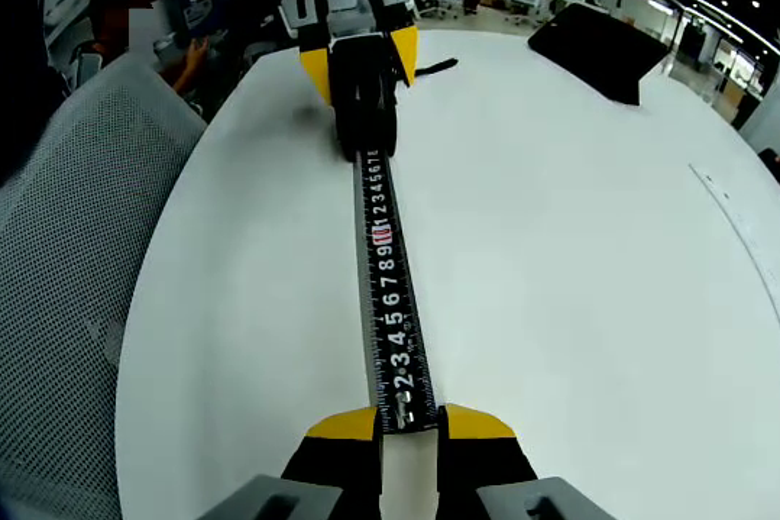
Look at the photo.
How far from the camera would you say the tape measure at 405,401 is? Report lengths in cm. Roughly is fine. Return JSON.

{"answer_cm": 12}

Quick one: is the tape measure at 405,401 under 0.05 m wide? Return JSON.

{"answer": true}

